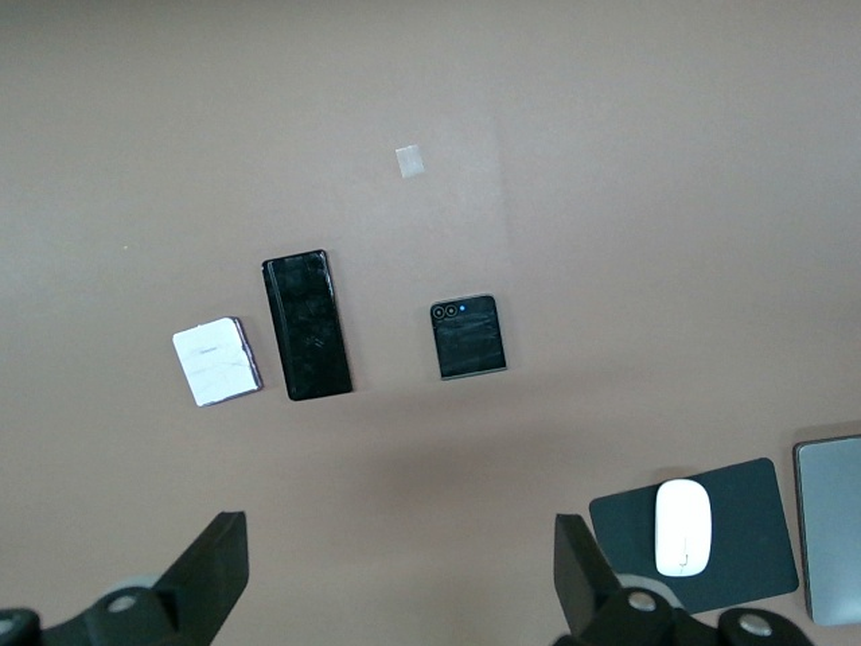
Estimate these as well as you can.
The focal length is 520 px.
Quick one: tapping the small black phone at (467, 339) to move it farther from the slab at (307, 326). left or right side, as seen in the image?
Left.
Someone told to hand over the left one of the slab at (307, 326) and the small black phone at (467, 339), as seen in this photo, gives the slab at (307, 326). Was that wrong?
No.
